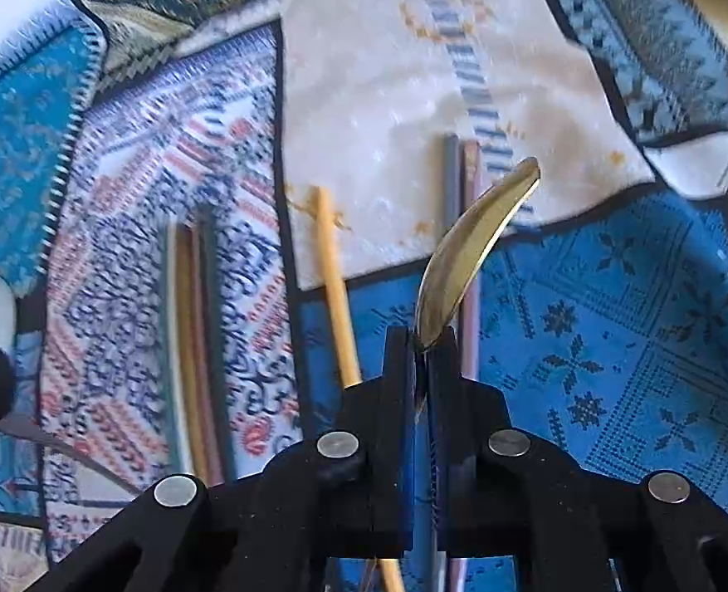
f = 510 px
Which of point 428,364 and point 22,315 is at the greater distance from the camera?
=> Point 22,315.
If I drew a straight line from point 428,364 to point 626,203, how long would it be?
=> About 5.0 inches.
does point 375,452 sit closer to the lens than point 332,276 does
=> Yes.
Of the two, point 454,2 and point 626,203, which one is farther back?
=> Point 454,2.
depth from camera for point 88,493
=> About 8.7 inches.
